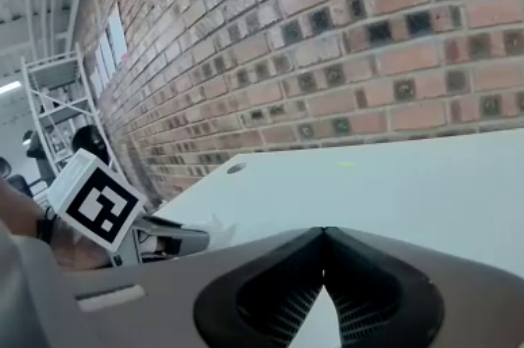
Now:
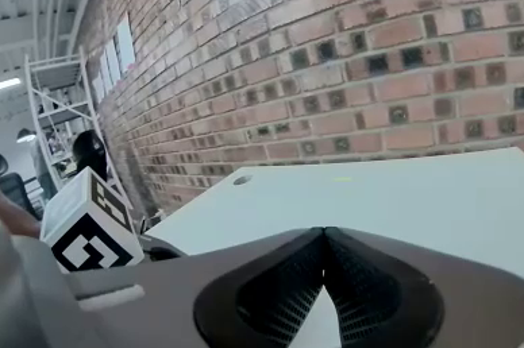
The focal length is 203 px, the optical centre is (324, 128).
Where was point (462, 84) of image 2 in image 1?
[477, 53]
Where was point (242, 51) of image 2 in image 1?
[230, 29]
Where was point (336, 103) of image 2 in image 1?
[334, 79]
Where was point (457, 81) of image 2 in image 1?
[471, 50]
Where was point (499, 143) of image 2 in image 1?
[517, 122]
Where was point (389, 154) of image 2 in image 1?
[395, 135]
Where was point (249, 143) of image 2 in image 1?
[243, 129]
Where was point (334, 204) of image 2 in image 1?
[332, 193]
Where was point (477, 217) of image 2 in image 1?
[501, 210]
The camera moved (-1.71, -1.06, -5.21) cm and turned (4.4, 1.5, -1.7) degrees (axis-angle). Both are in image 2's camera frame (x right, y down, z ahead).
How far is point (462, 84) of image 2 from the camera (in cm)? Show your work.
Same point in image 1: (477, 53)
Lens distortion: too large to triangulate
Estimated depth ≈ 38.2 cm
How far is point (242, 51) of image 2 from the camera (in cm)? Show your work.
Same point in image 1: (230, 29)
Lens distortion: too large to triangulate
Estimated depth ≈ 55.6 cm
